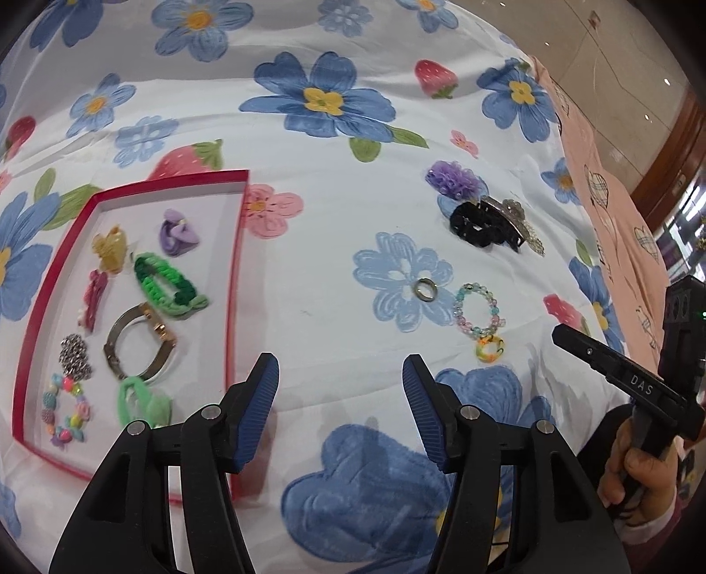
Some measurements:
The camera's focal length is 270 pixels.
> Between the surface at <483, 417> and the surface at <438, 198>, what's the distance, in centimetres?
about 32.2 cm
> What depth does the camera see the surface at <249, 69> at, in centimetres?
about 34.9 cm
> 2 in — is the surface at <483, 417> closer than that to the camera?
no
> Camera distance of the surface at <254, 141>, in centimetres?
about 31.2 cm
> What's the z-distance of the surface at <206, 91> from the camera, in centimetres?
about 32.9 cm
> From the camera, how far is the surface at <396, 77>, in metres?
about 0.442 m
